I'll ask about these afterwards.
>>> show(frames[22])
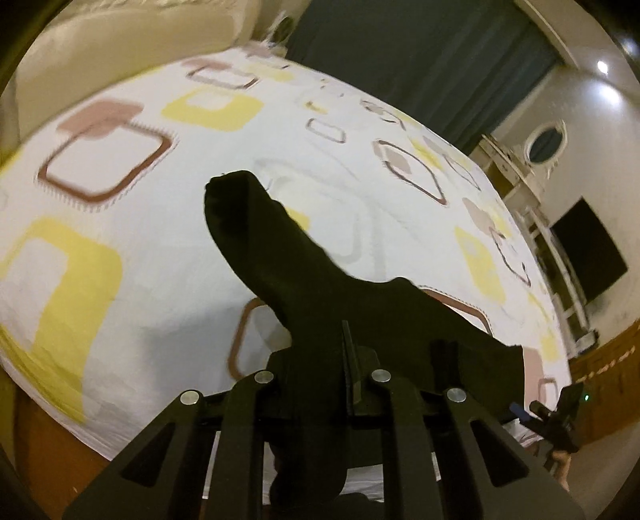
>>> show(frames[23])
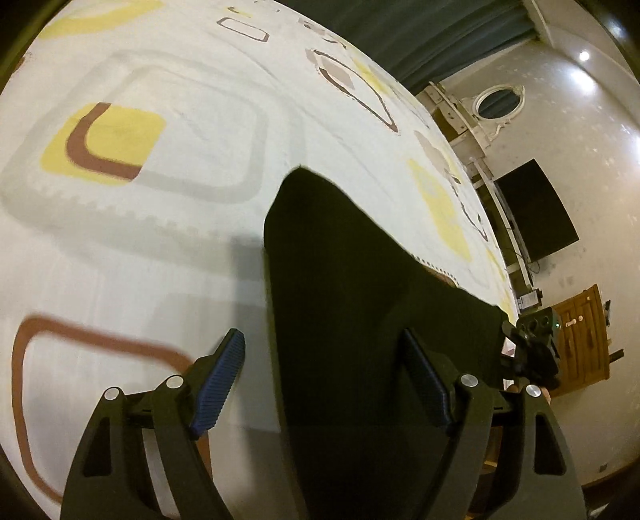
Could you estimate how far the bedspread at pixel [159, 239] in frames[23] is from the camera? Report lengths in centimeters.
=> about 10.6cm
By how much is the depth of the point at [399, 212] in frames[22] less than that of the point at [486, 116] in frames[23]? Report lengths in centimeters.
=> 152.3cm
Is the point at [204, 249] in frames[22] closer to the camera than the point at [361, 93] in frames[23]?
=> yep
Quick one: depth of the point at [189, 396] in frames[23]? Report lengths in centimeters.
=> about 6.2cm
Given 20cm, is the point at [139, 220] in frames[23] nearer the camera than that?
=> yep
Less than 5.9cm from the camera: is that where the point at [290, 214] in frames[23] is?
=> nope
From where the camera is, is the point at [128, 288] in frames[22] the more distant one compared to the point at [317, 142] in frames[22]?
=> nope
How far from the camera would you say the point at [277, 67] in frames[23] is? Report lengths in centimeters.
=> about 26.0cm
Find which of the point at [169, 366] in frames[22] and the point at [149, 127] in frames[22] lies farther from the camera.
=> the point at [149, 127] in frames[22]
